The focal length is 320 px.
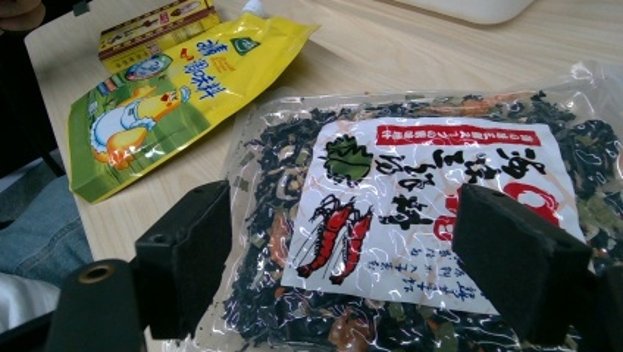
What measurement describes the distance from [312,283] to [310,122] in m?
0.101

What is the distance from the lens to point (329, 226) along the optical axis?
150 millimetres

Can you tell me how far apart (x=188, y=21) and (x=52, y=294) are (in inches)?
10.92

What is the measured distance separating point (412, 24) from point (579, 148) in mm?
162

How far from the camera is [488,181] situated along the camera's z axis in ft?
0.468

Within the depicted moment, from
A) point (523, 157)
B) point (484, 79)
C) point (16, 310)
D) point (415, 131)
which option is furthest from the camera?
point (16, 310)

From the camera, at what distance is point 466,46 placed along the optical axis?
226 millimetres

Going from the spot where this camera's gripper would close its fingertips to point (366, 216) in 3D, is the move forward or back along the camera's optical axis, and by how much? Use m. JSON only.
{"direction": "forward", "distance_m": 0.036}

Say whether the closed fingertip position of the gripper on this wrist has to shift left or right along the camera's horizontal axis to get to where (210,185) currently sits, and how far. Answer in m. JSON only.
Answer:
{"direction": "left", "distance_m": 0.038}

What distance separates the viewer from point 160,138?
21.5 centimetres

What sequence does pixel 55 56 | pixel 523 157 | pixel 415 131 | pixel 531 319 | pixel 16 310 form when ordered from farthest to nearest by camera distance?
pixel 55 56, pixel 16 310, pixel 415 131, pixel 523 157, pixel 531 319

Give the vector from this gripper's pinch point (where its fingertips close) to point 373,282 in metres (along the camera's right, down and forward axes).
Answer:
(0.017, 0.035, 0.019)

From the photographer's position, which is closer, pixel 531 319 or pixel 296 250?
pixel 531 319

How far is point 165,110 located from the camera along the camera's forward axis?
22.4cm

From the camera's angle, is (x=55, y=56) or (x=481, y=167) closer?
(x=481, y=167)

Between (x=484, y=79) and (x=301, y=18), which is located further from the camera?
(x=301, y=18)

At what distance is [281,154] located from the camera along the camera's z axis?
18.7 centimetres

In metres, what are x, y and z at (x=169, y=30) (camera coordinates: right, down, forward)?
(-0.135, -0.141, 0.303)

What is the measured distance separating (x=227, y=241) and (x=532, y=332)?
0.076 metres

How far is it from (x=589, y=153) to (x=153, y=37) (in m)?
0.342

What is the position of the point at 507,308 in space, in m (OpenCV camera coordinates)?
(0.046, 0.031, 0.074)

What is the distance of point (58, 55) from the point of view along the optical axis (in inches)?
15.26

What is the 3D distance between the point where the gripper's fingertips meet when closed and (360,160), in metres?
0.060

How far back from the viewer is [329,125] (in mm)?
191

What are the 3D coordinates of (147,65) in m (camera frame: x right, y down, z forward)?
(-0.145, -0.100, 0.282)

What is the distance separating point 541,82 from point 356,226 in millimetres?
148

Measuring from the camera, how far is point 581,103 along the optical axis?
16.9 cm
